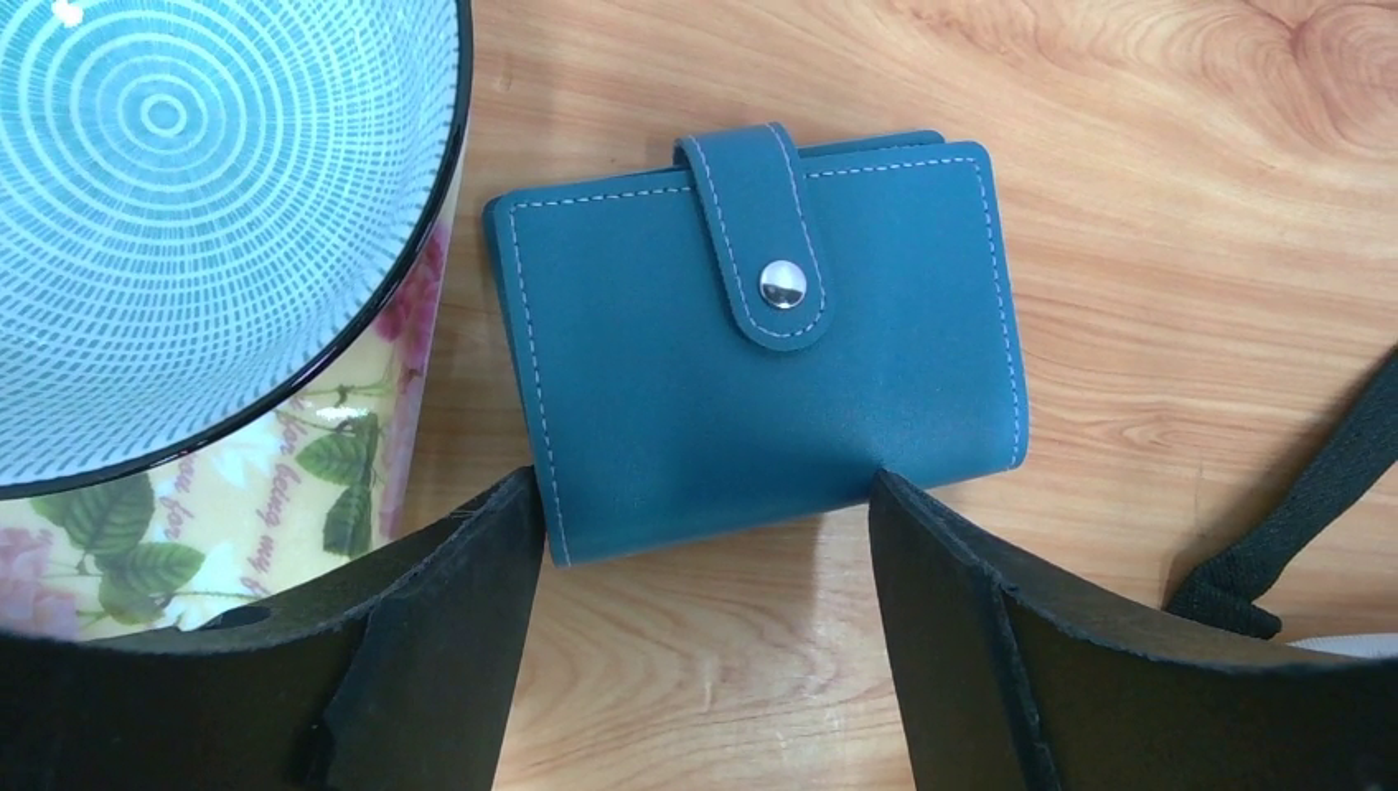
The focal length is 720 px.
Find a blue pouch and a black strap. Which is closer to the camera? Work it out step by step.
Blue pouch: pixel (754, 295), depth ≈ 13.9 cm
Black strap: pixel (1230, 580), depth ≈ 17.9 cm
Compare the depths: 13.9 < 17.9
Closer: blue pouch
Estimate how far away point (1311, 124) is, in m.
0.185
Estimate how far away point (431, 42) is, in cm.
9.7
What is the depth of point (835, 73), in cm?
16.2
